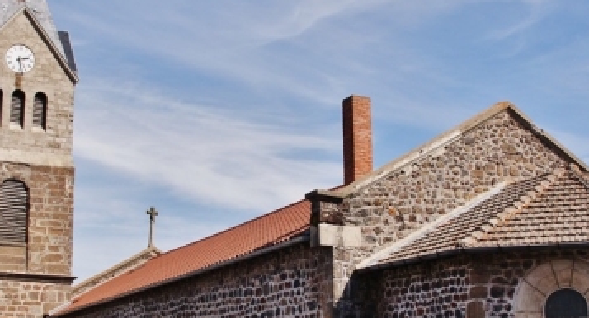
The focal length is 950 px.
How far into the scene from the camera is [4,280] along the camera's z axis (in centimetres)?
2881

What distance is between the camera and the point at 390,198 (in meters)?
17.2

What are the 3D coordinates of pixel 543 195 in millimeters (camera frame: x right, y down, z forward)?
(4168, 611, 15903)

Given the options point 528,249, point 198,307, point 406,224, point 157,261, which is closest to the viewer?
point 528,249

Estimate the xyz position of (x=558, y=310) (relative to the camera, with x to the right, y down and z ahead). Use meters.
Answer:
(3.98, 2.29, 14.28)

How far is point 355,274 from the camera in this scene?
16.4 m

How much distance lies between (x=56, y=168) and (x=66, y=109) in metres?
2.05

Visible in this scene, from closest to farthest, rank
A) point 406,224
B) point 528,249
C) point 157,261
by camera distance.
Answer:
point 528,249 < point 406,224 < point 157,261

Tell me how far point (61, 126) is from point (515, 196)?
18.4 metres

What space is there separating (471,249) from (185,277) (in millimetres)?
8310

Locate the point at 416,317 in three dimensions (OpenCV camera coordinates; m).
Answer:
(2.01, 2.61, 15.60)

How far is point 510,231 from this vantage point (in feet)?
48.4

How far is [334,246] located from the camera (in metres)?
16.3

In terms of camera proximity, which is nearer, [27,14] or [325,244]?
[325,244]

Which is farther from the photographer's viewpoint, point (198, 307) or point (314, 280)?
point (198, 307)

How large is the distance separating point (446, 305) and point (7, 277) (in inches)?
698

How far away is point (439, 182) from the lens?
17927 mm

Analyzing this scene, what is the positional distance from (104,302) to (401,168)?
1110cm

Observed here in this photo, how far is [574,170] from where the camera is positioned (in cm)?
1674

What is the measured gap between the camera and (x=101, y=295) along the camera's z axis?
1077 inches

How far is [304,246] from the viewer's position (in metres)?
17.0

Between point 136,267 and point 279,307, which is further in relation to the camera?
point 136,267

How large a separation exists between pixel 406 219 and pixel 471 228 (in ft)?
6.73
